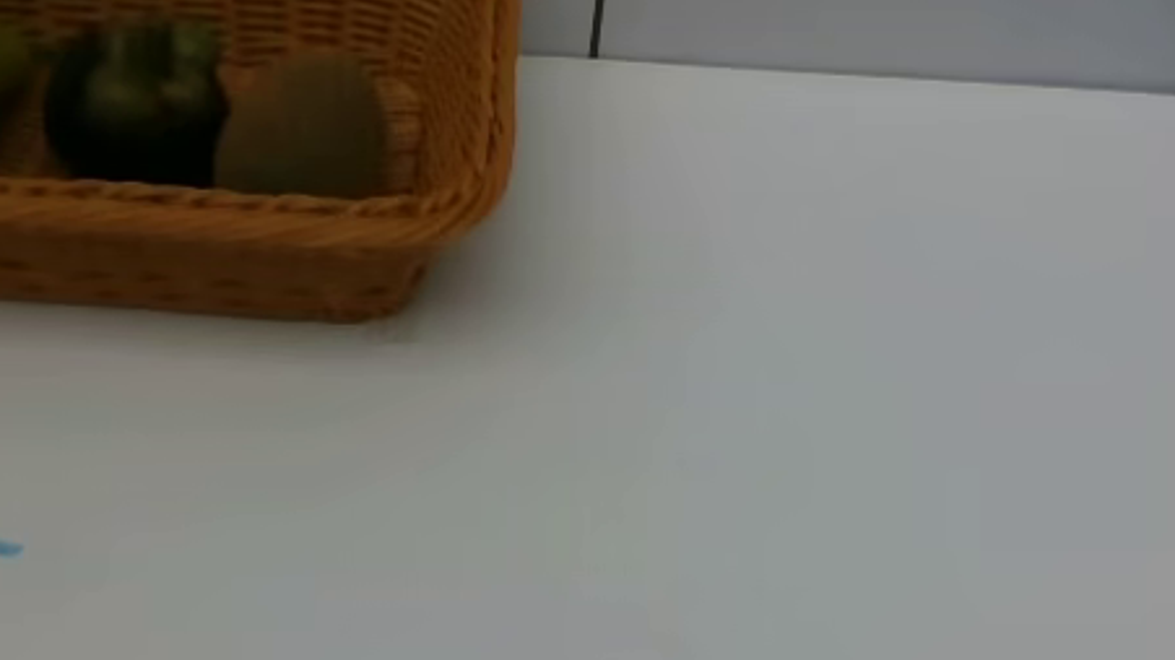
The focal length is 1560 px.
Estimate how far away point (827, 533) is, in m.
0.530
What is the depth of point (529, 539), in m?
0.522
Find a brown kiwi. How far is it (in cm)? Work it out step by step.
Location: (305, 131)
Opposite edges: (226, 119), (385, 128)
Apparent span = √((385 − 226)² + (128 − 119)²) = 159 px
Physical span ≈ 5.7 cm
Depth = focal length × physical span ÷ apparent span = 1560 × 5.7 ÷ 159 = 55.9 cm
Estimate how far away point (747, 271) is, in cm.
62.7
